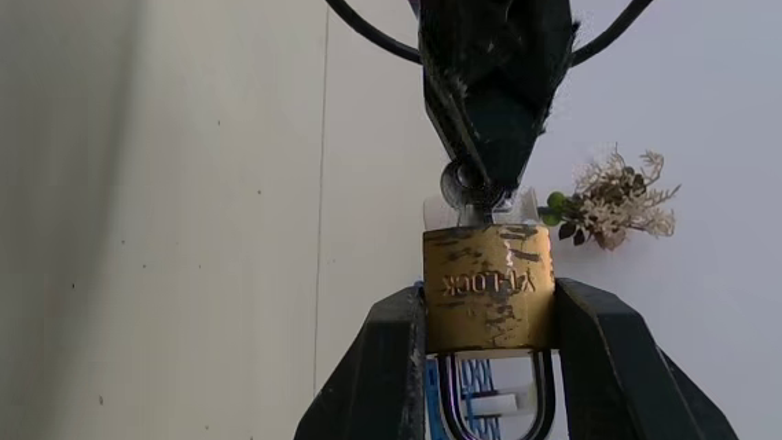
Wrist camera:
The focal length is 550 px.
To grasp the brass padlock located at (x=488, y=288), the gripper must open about 2.4 cm.
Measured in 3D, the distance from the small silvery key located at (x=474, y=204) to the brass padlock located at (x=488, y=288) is 1.7 cm.
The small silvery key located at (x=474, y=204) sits 10.4 cm from the camera.
